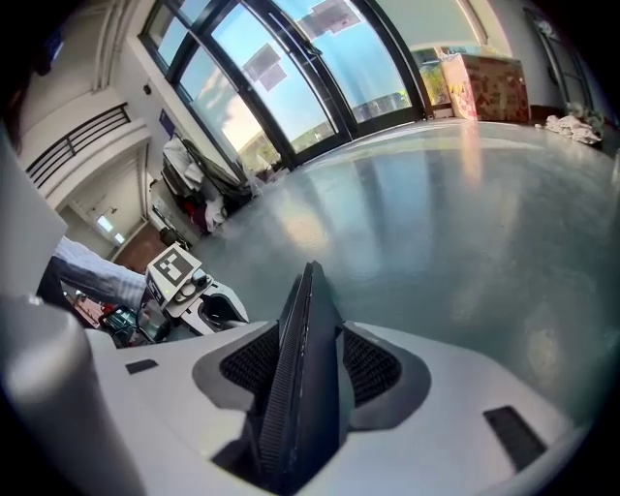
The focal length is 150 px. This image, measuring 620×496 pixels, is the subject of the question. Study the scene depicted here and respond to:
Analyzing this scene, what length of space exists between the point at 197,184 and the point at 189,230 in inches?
58.28

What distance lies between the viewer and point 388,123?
1074 millimetres

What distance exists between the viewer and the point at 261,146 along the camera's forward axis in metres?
1.71

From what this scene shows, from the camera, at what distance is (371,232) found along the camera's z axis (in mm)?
282

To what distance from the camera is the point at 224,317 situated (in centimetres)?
25.9

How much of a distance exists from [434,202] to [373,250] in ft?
0.58

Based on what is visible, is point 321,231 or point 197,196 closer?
point 321,231

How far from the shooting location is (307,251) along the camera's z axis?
0.34 m

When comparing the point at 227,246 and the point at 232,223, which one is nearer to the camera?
the point at 227,246

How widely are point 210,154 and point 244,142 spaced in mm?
564

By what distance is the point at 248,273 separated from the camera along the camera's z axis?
0.41 m

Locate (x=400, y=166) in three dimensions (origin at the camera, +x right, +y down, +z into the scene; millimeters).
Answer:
(320, -298, 427)

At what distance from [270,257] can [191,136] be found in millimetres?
2522

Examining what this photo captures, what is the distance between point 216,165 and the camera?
1.62 metres

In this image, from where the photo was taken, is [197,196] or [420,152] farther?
[197,196]

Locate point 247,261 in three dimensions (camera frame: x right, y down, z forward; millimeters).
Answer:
(-210, 34, 481)

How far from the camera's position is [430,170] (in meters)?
0.32

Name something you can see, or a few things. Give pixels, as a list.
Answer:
- nozzle (308, 300)
